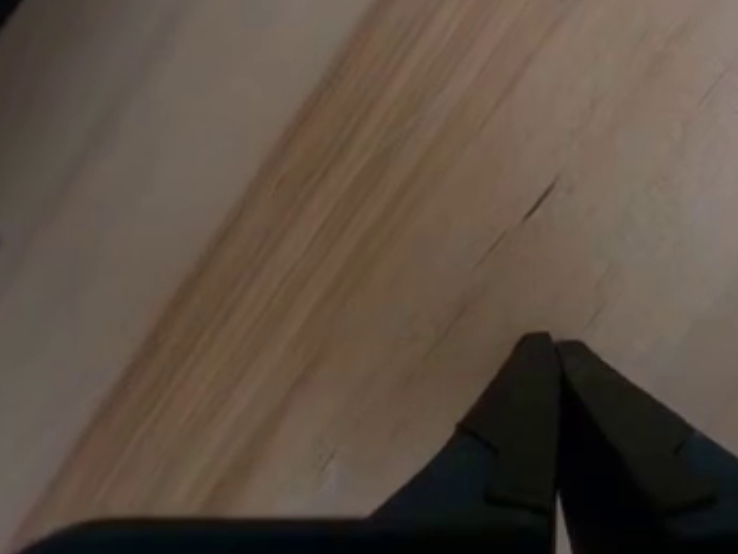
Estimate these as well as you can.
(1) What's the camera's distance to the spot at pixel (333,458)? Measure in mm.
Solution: 104 millimeters
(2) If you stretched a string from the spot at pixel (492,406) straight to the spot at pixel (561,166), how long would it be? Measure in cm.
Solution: 3.6 centimeters
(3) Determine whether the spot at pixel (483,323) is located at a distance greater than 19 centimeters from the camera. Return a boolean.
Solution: false
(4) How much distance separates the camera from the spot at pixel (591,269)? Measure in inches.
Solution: 3.8 inches
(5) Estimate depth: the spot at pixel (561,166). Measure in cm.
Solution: 9.4 centimeters
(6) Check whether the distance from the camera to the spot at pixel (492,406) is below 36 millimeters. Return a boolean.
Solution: false
